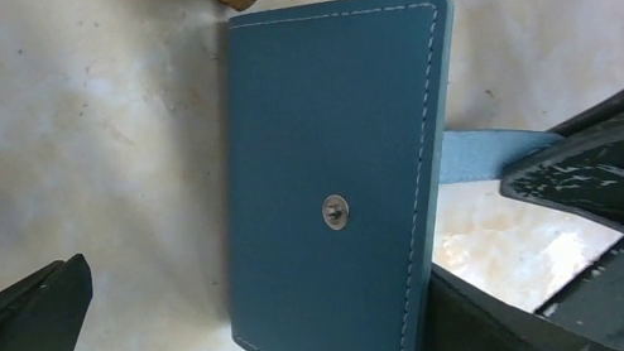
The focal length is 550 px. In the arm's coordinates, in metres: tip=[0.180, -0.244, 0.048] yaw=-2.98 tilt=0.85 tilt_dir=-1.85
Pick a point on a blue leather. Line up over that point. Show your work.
Blue leather: pixel (335, 73)
Where the gripper would land: (190, 246)
Error right in the picture ≈ 0.015 m
Error up in the picture ≈ 0.051 m
Picture right, in the arm's axes = (cos(yaw), sin(yaw)) = (cos(-2.98), sin(-2.98)) = (-0.987, -0.161)
Picture up, in the arm's axes = (-sin(yaw), cos(yaw)) = (0.161, -0.987)
Move = error right × picture right + error up × picture up = 0.015 × (-0.987, -0.161) + 0.051 × (0.161, -0.987) = (-0.007, -0.053) m
Target = tip + move = (0.180, -0.244) + (-0.007, -0.053) = (0.173, -0.297) m
Distance to move = √((-0.007)² + (-0.053)²) = 0.053 m
Lined up before the move (within 0.02 m)? 0.053 ≥ 0.02, so no
